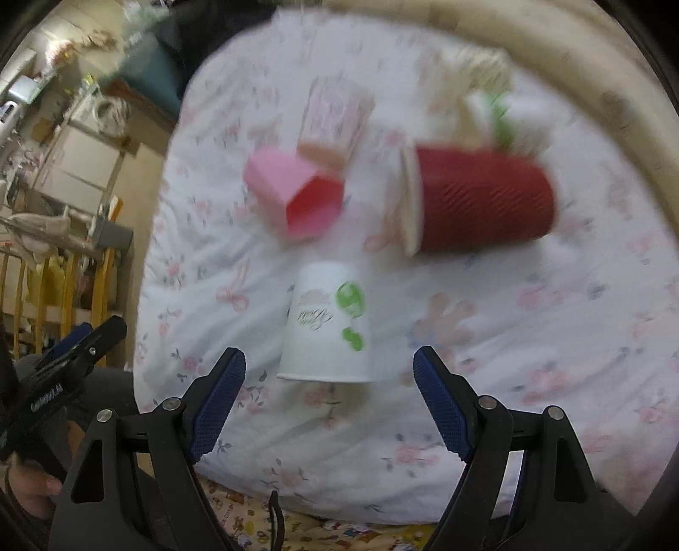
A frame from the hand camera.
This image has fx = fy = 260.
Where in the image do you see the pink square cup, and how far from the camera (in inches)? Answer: 293,193, 7.5 inches
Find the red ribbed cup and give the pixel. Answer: 483,197
